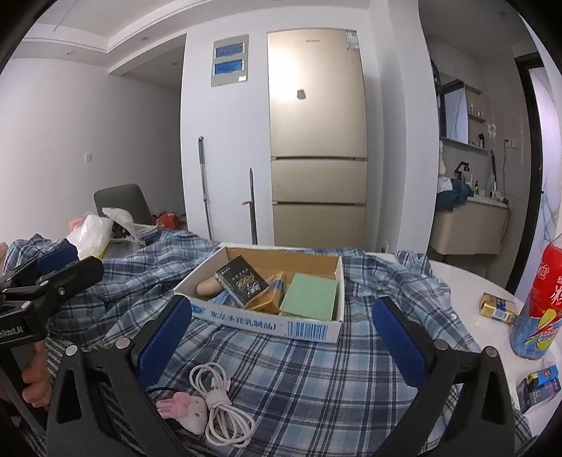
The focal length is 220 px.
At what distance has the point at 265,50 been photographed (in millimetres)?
1269

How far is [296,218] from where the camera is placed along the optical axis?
118.8cm

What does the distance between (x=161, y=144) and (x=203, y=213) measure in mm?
2011

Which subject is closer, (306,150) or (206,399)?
(206,399)

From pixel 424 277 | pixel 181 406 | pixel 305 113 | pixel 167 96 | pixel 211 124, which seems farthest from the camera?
pixel 167 96

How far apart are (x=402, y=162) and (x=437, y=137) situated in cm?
30.2

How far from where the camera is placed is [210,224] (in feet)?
6.112

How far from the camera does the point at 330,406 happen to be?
0.520 feet

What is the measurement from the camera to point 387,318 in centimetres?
8.6

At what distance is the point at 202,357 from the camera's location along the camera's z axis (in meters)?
0.216

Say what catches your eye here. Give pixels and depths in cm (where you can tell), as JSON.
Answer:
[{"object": "red soda bottle", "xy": [541, 302]}, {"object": "open cardboard box", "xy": [267, 322], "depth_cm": 25.2}, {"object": "blue plaid shirt", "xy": [316, 380], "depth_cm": 19.3}, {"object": "pink bunny hair tie", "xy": [183, 410]}, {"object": "coiled white cable", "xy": [221, 411]}]

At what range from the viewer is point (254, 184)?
1.677 metres

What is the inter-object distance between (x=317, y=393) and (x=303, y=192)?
1040 mm

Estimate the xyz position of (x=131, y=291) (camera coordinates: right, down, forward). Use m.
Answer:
(-0.260, 0.100, 0.304)

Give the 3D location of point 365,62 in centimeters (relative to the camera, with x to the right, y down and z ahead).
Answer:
(67.3, -136.1, 120.4)

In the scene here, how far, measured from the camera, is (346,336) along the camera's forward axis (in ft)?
0.832

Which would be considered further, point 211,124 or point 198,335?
point 211,124

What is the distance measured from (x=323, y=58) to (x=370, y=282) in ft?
3.759
